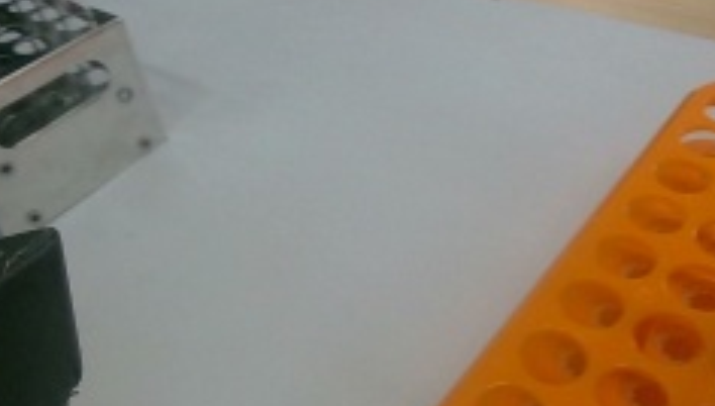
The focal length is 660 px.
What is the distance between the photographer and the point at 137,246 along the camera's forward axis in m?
0.31

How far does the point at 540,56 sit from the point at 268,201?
18.2 cm

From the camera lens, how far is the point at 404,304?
26.2 cm

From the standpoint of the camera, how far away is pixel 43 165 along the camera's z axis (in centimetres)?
31.9

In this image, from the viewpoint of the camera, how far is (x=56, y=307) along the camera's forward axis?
81 mm

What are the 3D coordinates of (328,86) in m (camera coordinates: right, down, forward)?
(-0.017, -0.068, 0.391)

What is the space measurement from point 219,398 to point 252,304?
0.149 ft

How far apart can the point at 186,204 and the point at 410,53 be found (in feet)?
0.56

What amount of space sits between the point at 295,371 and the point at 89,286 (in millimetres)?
111

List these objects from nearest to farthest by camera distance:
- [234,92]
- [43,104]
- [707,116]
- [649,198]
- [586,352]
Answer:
[586,352], [649,198], [707,116], [43,104], [234,92]

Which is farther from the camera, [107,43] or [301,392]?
[107,43]

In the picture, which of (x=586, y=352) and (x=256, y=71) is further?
(x=256, y=71)

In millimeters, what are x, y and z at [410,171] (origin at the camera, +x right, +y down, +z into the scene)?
(26, -15, 323)

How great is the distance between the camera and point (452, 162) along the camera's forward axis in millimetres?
324

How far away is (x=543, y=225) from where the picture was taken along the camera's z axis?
284 millimetres

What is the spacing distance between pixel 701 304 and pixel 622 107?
17.5 cm

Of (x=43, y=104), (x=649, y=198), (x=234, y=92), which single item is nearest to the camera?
(x=649, y=198)

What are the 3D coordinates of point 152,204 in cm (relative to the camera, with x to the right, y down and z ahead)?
(-10.3, 0.1, 33.1)

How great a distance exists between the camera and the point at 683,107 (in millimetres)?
255

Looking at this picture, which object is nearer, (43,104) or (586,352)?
(586,352)

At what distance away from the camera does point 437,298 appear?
26.2 centimetres

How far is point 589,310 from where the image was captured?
0.19m

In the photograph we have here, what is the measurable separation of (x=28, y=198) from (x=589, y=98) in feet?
0.94
